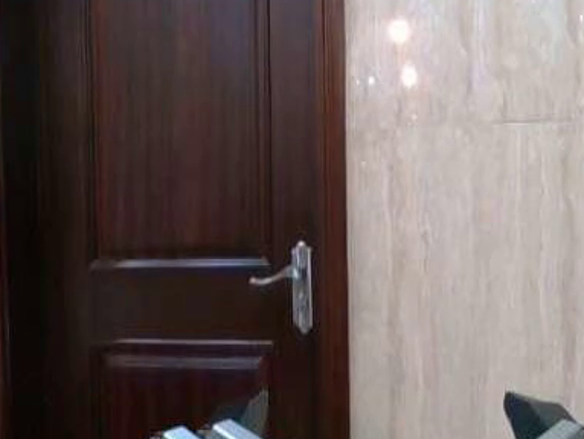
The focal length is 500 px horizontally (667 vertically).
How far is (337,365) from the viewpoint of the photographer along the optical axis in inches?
38.17

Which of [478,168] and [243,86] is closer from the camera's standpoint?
[478,168]

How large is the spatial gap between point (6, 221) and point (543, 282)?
3.746 ft

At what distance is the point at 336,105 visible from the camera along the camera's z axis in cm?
96.8

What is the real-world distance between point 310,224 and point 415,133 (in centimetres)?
28.5

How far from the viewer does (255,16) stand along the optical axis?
1.135 meters

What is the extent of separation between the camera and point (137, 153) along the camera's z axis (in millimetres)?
1209

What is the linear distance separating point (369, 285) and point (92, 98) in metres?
0.736

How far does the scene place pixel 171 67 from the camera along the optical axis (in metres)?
1.186

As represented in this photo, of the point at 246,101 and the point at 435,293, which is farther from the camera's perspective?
the point at 246,101

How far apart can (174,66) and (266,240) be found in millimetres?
365

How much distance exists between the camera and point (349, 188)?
0.978 m

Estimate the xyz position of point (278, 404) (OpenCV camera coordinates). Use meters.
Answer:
(-0.029, 0.314, 1.124)

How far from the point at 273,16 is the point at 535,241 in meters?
0.664

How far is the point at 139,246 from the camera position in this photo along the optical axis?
1209 millimetres

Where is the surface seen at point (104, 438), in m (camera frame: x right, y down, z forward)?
(-0.439, 0.391, 1.232)

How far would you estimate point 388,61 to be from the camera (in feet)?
3.150

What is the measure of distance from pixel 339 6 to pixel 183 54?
0.397m

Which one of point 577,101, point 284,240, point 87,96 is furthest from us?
point 87,96

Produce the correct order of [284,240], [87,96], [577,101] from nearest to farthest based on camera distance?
1. [577,101]
2. [284,240]
3. [87,96]

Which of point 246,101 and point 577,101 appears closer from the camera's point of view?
point 577,101

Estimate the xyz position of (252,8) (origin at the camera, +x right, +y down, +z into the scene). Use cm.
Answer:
(-8.4, -35.2, 113.7)

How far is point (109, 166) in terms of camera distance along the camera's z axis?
122.7cm
